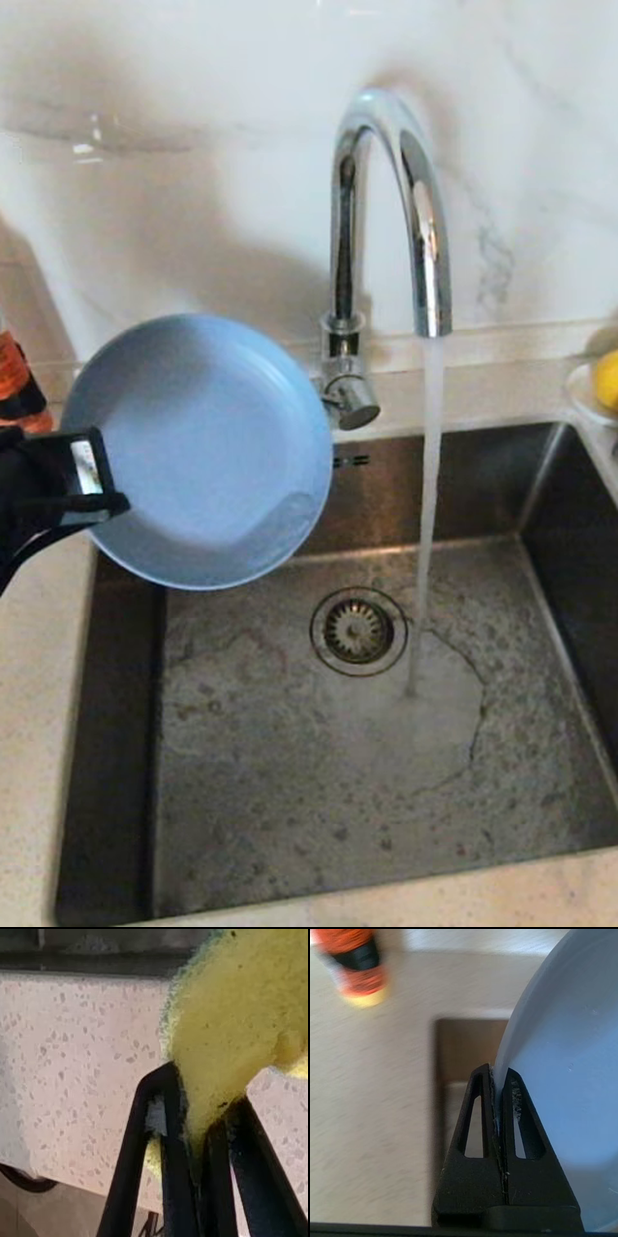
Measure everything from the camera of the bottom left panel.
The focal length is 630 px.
depth of the surface at (22, 1001) = 30.8 centimeters
measured depth of the surface at (283, 1093) = 23.4 centimeters
est. distance the surface at (129, 1081) to the surface at (70, 1235) = 140.3 centimeters
estimated 3D distance, the surface at (26, 1030) to the surface at (283, 1093) = 13.7 centimeters
closer one (the surface at (70, 1235), the surface at (26, 1030)) = The surface at (26, 1030)
the surface at (67, 1046) depth from viewpoint = 29.4 centimeters
estimated depth of the surface at (129, 1081) = 27.5 centimeters
spatial distance the surface at (67, 1046) to the surface at (22, 1001) = 3.6 centimeters
